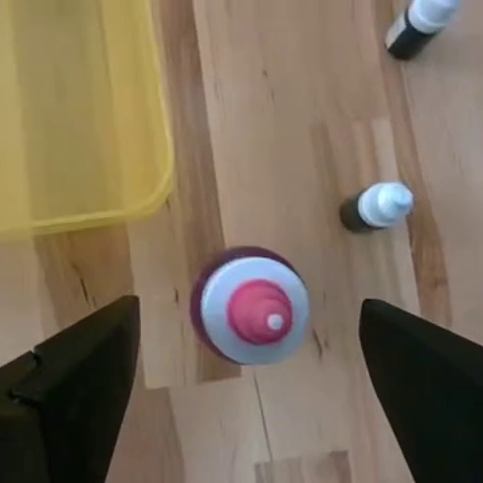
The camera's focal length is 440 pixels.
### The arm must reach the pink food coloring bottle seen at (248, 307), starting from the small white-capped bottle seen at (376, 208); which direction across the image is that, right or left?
left

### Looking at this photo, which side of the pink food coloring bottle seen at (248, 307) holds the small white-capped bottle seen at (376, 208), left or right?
right

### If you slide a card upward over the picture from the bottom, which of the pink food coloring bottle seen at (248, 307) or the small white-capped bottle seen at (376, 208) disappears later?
the small white-capped bottle

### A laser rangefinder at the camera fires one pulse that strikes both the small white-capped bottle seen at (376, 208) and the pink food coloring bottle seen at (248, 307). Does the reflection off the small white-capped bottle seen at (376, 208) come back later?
yes

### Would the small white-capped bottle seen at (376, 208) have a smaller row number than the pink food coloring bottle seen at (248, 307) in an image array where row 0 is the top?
yes

